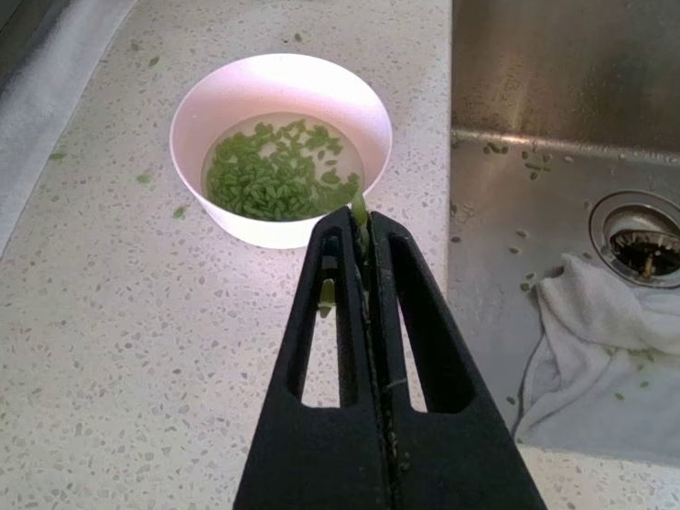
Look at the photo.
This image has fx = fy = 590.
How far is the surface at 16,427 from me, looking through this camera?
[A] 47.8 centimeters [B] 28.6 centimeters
B
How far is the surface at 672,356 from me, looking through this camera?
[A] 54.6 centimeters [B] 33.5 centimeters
A
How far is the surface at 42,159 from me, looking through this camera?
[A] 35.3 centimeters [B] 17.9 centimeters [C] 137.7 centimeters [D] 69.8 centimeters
A
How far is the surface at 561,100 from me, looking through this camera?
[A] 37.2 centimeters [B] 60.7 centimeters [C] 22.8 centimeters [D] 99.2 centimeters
B
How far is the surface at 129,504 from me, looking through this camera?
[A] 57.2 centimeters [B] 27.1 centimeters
B
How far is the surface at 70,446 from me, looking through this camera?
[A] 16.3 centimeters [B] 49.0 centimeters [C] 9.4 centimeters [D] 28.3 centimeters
D
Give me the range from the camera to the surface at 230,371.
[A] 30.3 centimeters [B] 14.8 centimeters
A
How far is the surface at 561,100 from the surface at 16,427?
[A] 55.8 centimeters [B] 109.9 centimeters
A
